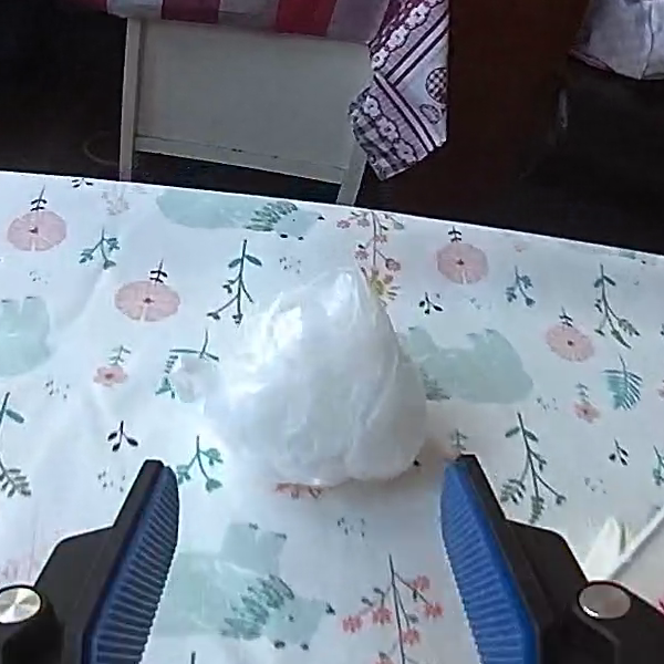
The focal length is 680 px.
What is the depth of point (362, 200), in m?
1.079
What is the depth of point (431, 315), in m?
0.274
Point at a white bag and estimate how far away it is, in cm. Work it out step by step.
Pixel: (322, 394)
Edge pixels: (228, 445), (403, 350)
Size in the image = sqrt((403 - 228)^2 + (445 - 350)^2) = 199 px
Physical size ≈ 5.6 cm
Distance = focal length * physical size / size in the image = 680 * 5.6 / 199 = 19.1 cm
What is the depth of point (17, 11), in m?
1.316
